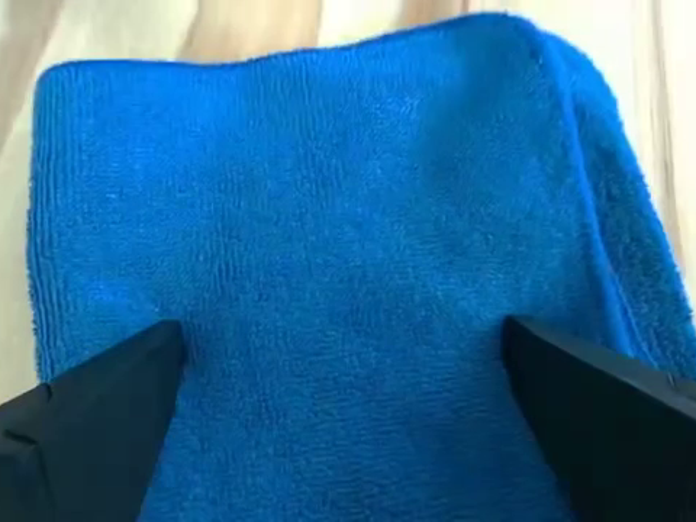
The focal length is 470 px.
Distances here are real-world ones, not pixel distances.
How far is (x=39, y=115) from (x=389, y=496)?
117 mm

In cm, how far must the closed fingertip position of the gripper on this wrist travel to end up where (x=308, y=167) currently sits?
4.2

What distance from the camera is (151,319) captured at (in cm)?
10.0

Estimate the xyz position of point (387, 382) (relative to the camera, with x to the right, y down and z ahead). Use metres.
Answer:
(0.008, 0.025, 0.099)

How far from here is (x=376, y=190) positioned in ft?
0.36

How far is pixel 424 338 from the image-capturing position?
10.1 cm

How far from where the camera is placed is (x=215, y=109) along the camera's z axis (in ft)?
0.38

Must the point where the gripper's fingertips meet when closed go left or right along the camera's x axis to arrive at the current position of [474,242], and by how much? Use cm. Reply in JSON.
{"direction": "right", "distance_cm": 2.5}

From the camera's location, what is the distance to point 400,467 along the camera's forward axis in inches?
3.74

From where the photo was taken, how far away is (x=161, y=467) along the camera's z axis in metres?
0.09

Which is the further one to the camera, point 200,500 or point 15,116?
point 15,116

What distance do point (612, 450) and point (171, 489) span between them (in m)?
0.08

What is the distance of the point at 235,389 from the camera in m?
0.10

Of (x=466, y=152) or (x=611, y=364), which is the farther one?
(x=466, y=152)

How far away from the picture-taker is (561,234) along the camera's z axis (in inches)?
4.20

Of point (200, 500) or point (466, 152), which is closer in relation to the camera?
point (200, 500)

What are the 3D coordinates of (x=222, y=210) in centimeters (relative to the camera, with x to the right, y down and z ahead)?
(-2.9, -1.2, 10.7)

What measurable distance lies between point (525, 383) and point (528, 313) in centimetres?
1.5

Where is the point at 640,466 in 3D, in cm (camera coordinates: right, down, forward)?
(4.3, 3.1, 7.3)

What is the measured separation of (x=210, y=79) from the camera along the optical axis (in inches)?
4.58

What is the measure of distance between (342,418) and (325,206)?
0.151ft

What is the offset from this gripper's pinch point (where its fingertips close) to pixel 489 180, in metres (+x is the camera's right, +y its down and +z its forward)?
(0.030, -0.037, 0.001)

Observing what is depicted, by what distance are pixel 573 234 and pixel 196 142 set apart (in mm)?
89

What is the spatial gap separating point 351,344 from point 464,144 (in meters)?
0.05

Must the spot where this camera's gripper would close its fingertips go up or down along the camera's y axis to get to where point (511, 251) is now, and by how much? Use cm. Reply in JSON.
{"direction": "up", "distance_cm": 2.1}
